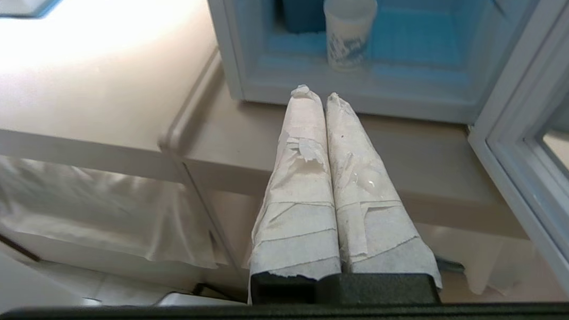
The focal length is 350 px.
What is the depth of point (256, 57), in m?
0.53
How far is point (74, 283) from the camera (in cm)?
125.7
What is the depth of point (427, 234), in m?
0.73
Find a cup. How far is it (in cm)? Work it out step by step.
Pixel: (350, 27)
Edges: (326, 30), (371, 26)
Apparent span = sqrt((371 - 326)^2 + (30 - 26)^2) = 45 px
True span ≈ 6.0 cm
Distance = focal length * true span / apparent span = 350 * 6.0 / 45 = 46.7 cm
